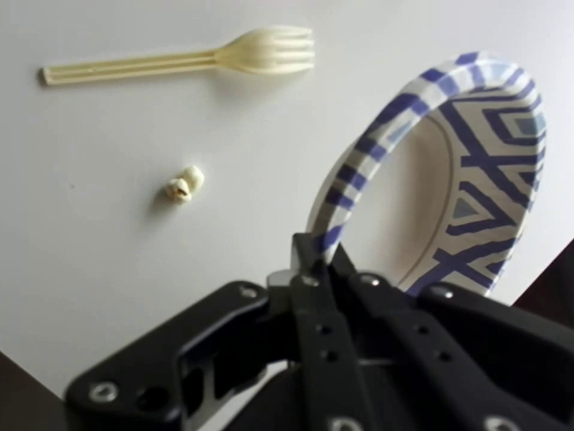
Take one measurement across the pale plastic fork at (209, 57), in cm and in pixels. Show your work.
Real span ≈ 14.7 cm
Edges: (43, 76), (313, 46)
Apparent span = √((313 − 43)² + (76 − 46)²) = 272 px
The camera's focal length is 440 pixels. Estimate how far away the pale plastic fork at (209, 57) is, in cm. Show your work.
Distance from the camera = focal length × real span ÷ apparent span = 440 × 14.7 ÷ 272 = 23.8 cm
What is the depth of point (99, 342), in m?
0.252
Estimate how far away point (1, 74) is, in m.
0.204
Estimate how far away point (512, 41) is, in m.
0.324
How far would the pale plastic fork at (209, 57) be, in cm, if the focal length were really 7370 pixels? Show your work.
Distance from the camera = focal length × real span ÷ apparent span = 7370 × 14.7 ÷ 272 = 398.3 cm
